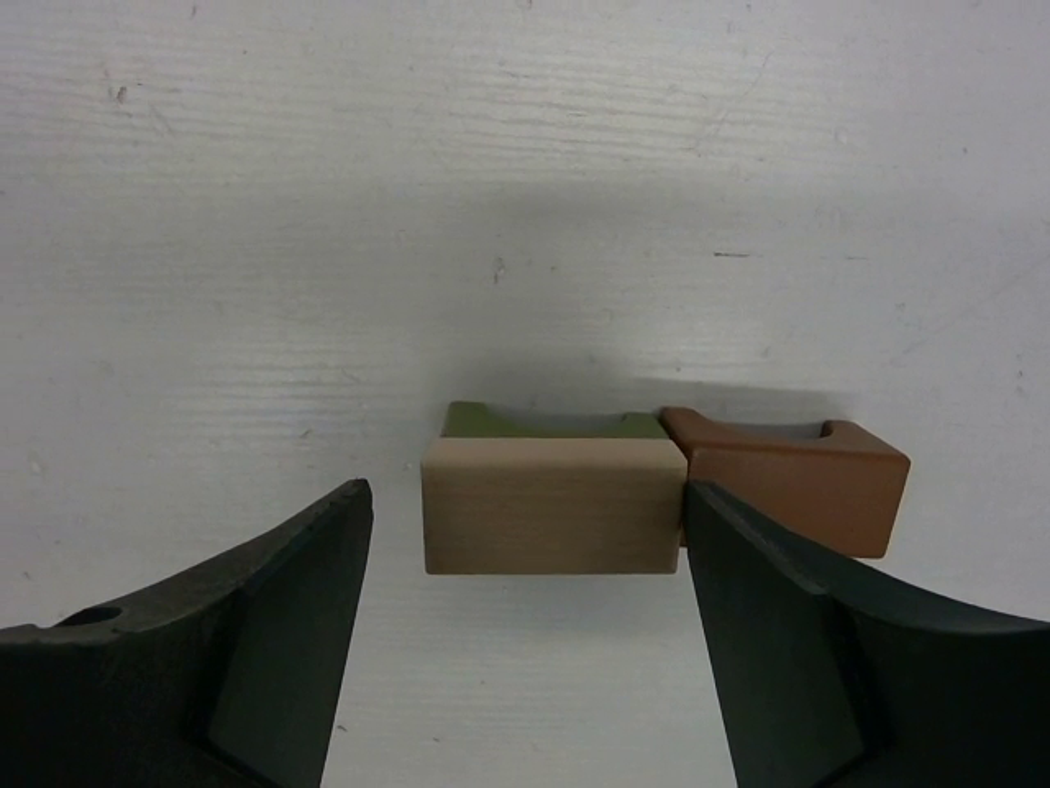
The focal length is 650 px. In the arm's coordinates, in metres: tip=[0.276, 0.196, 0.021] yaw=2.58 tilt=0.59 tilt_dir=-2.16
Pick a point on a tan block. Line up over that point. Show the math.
Tan block: at (512, 504)
Spot straight below the gripper: (532, 481)
Gap right in the image ≈ -0.005 m
Gap up in the image ≈ -0.002 m
Image right, in the arm's axes = (cos(yaw), sin(yaw)) = (cos(2.58), sin(2.58)) = (-0.846, 0.533)
Image up, in the arm's axes = (-sin(yaw), cos(yaw)) = (-0.533, -0.846)
Move = gap right · image right + gap up · image up = -0.005 · (-0.846, 0.533) + (-0.002) · (-0.533, -0.846) = (0.005, -0.001) m
New position = tip + move = (0.276, 0.196) + (0.005, -0.001) = (0.281, 0.195) m
Length of the move = √(0.005² + (-0.001)²) = 0.005 m
Lined up before moving (within 0.02 m)? 0.005 < 0.02, so yes
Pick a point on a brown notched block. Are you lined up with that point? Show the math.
Brown notched block: at (832, 488)
Spot straight below the gripper: (532, 481)
Gap right in the image ≈ 0.074 m
Gap up in the image ≈ -0.005 m
Image right, in the arm's axes = (cos(yaw), sin(yaw)) = (cos(2.58), sin(2.58)) = (-0.846, 0.533)
Image up, in the arm's axes = (-sin(yaw), cos(yaw)) = (-0.533, -0.846)
Move = gap right · image right + gap up · image up = 0.074 · (-0.846, 0.533) + (-0.005) · (-0.533, -0.846) = (-0.060, 0.044) m
New position = tip + move = (0.276, 0.196) + (-0.060, 0.044) = (0.216, 0.240) m
Length of the move = √((-0.060)² + 0.044²) = 0.074 m
Lined up (within 0.02 m)? 0.074 ≥ 0.02, so no
